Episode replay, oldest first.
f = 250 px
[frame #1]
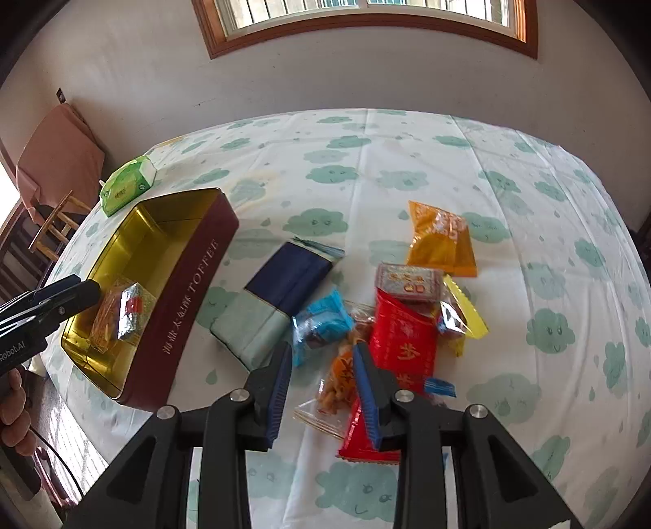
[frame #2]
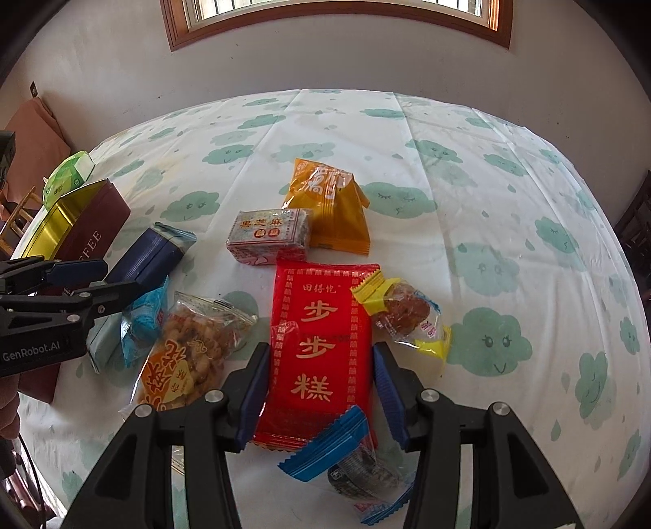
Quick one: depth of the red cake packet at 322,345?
0.112 meters
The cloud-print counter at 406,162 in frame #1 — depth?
0.301 meters
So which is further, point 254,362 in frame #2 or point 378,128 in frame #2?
Point 378,128 in frame #2
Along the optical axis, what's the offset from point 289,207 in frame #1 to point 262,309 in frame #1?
-0.088 meters
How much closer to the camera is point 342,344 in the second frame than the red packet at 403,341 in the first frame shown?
0.035 meters
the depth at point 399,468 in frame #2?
0.093 meters
